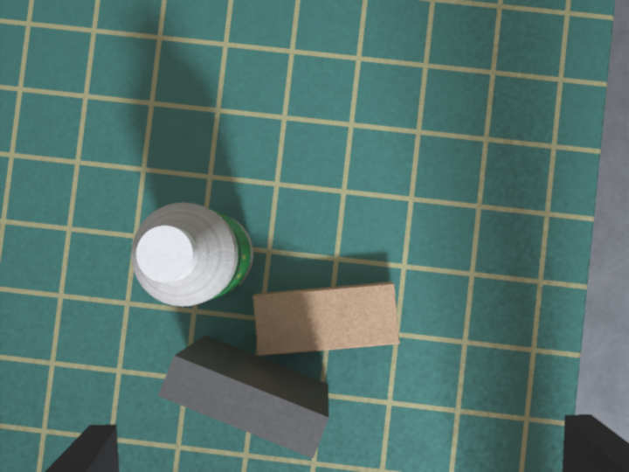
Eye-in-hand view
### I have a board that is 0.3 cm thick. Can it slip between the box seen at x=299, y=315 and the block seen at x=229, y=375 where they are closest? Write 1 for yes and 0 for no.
1

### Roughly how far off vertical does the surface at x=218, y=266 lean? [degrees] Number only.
34

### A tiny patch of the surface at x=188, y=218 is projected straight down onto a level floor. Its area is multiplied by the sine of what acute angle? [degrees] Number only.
34

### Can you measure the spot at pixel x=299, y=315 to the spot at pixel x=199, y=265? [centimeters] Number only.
11.2

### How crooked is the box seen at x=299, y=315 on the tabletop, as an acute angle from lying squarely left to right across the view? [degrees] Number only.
5

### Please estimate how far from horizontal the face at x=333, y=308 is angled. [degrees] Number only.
0

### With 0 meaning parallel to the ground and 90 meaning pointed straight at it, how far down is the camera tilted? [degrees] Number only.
88

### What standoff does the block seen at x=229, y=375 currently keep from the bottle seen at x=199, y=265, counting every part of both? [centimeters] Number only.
3.0

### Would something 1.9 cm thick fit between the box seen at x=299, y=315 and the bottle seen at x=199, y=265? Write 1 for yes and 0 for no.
0

